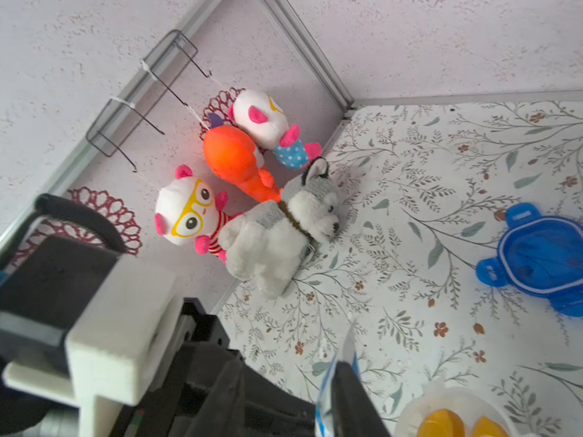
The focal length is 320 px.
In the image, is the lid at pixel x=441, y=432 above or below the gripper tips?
In the image, the lid at pixel x=441, y=432 is below the gripper tips.

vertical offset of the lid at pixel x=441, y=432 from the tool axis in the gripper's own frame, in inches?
It's 5 in down.

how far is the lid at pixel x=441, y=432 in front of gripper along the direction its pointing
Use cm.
Around 7 cm to go.

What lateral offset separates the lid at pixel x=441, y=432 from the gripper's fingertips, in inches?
4 in right or so.

